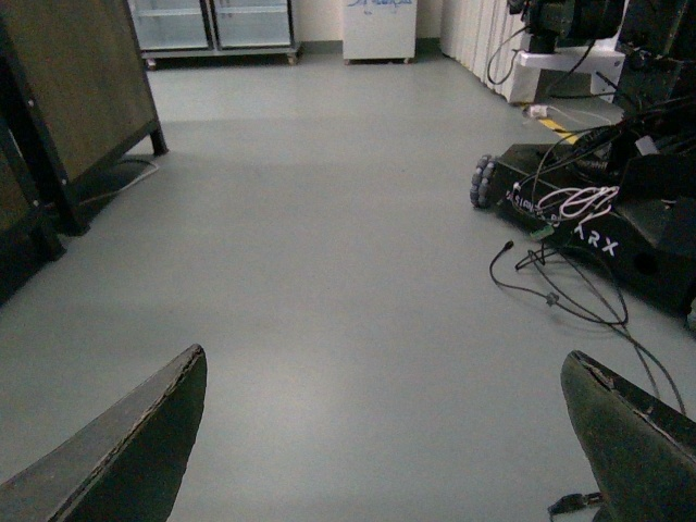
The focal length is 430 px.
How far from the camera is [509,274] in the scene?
1.02 m

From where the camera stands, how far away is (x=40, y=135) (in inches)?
42.45

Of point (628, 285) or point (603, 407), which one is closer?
point (603, 407)

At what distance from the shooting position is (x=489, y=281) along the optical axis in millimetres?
999

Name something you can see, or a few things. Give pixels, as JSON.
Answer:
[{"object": "dark wooden cabinet", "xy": [65, 98]}]

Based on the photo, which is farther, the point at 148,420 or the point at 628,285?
the point at 628,285

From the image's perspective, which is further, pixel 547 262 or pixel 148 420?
pixel 547 262

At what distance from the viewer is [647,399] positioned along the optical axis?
0.08m

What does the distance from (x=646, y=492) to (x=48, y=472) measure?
9.8 cm

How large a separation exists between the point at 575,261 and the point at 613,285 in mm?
103

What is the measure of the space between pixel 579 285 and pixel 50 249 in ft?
4.26

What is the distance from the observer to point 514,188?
3.593 feet

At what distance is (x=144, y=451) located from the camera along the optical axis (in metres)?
0.07

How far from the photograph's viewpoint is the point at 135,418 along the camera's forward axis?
0.241ft

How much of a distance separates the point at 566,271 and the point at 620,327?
210 mm

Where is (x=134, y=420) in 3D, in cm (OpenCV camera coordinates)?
(-3.6, 2.6, 7.3)

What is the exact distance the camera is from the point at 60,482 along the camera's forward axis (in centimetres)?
6.1

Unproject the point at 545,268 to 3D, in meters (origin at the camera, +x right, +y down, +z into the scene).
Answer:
(0.470, 0.004, 1.029)
